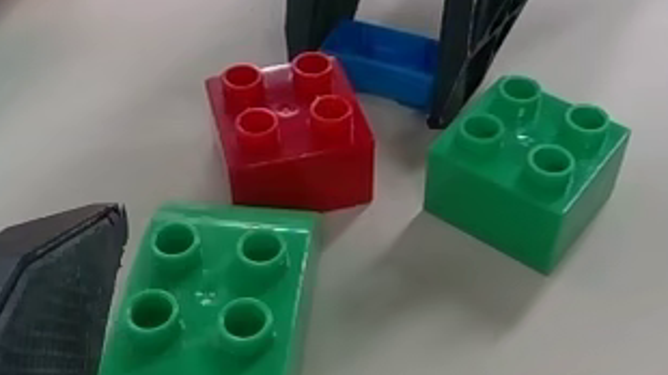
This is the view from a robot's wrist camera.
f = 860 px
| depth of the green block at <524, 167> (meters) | 0.172 |
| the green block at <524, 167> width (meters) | 0.037 |
